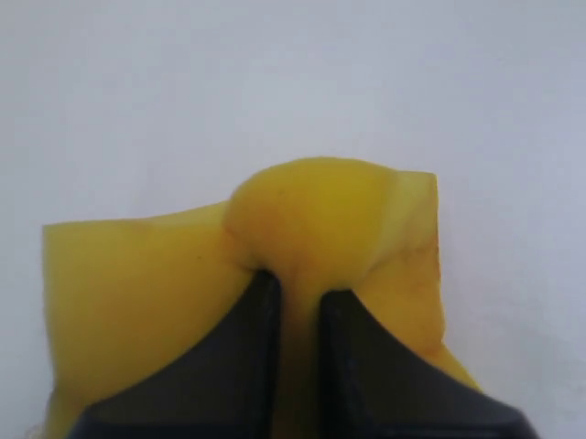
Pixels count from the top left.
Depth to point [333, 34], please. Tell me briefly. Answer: Looking through the camera, point [333, 34] is about 7.5in away.
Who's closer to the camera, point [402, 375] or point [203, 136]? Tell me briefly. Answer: Weighing point [402, 375] against point [203, 136] for camera distance, the nearer is point [402, 375].
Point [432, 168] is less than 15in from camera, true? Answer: Yes
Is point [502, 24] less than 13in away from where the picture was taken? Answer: Yes
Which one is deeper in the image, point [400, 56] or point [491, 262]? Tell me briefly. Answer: As for point [491, 262] and point [400, 56], the farther away is point [400, 56].
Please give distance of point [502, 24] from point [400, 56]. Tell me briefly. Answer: The distance of point [502, 24] from point [400, 56] is about 1.5in.
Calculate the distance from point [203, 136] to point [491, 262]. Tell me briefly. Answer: Point [203, 136] and point [491, 262] sit about 4.8in from each other.
